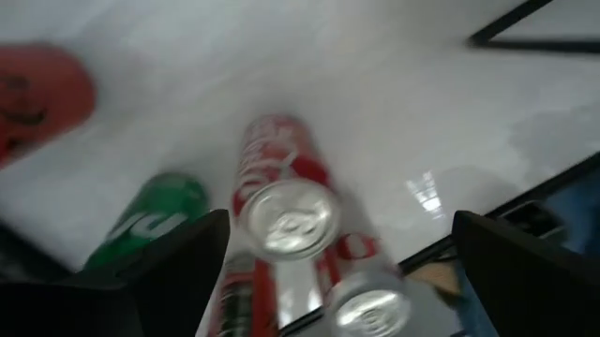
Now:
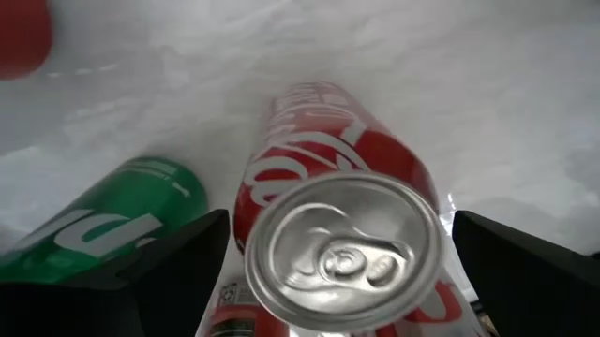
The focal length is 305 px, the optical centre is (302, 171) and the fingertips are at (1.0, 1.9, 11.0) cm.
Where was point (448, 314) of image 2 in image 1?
[368, 253]
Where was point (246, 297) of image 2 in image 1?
[244, 266]
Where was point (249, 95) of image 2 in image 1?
[233, 123]
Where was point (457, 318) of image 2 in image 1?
[373, 255]
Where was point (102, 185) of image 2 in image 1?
[142, 197]
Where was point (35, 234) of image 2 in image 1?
[116, 230]
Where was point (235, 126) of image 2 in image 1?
[224, 147]
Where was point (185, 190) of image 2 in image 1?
[196, 194]
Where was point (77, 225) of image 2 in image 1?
[140, 222]
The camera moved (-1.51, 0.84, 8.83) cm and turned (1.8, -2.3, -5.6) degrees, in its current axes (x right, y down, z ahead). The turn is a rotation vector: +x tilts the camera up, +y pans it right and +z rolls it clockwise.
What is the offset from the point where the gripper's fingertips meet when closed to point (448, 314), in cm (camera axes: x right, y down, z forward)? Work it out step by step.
In image 1: (368, 253)
Lens distortion: small
Without the rotation = (368, 253) rotated by (-1.8, 2.3, 5.6) degrees = (373, 271)
Shift in x = 373 - 448 = -75 px
Pixels from centre = 373 - 302 = 71 px
Depth = (focal length * move right - pixels from centre * move ahead) / shift = (305 * (-1.51) - 71 * 8.83) / (-75) = (-460.55 - 626.93) / (-75) = -1087.48 / (-75) = 14.5 cm
Right of the camera = (x - centre x) * depth / focal length = (448 - 302) * 14.5 / 305 = 6.9 cm
Down from the camera = (y - centre y) * depth / focal length = (314 - 171) * 14.5 / 305 = 6.8 cm
From the fingertips = (right, down, depth) - fingertips = (6.9, 6.8, 14.5) - (1.0, 1.9, 11.0) = (5.9, 4.9, 3.5) cm
If I closed now, would that point be between the fingertips? no
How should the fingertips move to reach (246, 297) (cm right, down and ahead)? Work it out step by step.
In image 1: (244, 266)
Lens distortion: small
Without the rotation = (244, 266) rotated by (-1.8, 2.3, 5.6) degrees = (247, 270)
Shift in y = 270 - 297 = -27 px
Pixels from centre = 270 - 171 = 99 px
Depth = (focal length * move down - pixels from centre * move ahead) / shift = (305 * 0.84 - 99 * 8.83) / (-27) = (256.2 - 874.17) / (-27) = -617.97 / (-27) = 22.9 cm
Right of the camera = (x - centre x) * depth / focal length = (246 - 302) * 22.9 / 305 = -4.2 cm
Down from the camera = (y - centre y) * depth / focal length = (297 - 171) * 22.9 / 305 = 9.5 cm
From the fingertips = (right, down, depth) - fingertips = (-4.2, 9.5, 22.9) - (1.0, 1.9, 11.0) = (-5.2, 7.6, 11.9) cm
If I closed now, would that point be between the fingertips? no
